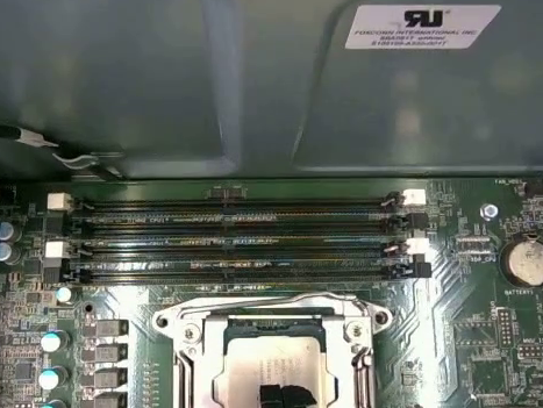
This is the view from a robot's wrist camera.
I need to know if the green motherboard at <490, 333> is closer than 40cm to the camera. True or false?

True.

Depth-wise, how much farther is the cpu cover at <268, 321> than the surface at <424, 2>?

9.3cm.

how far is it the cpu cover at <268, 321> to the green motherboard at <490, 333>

9.7cm.

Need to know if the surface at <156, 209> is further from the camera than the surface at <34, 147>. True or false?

True.

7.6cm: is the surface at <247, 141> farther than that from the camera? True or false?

True.

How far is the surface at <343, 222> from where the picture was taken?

20.5cm.

